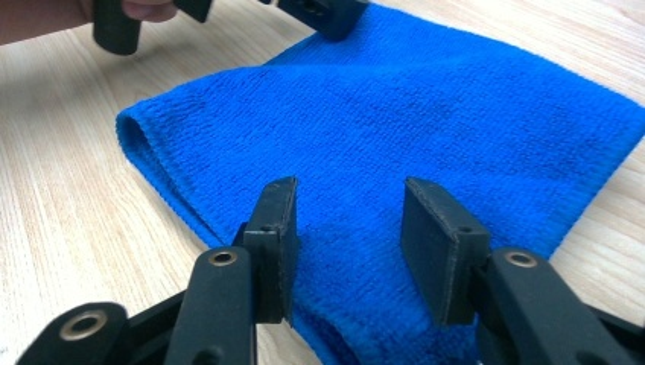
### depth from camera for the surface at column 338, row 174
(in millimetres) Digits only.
125

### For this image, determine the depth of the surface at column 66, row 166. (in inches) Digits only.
6.7

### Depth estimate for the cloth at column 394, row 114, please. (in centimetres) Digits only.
13.5

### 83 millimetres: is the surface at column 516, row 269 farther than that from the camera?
No

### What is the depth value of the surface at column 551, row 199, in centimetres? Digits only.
9.5

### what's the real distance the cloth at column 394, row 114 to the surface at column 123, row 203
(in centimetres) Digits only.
12.8

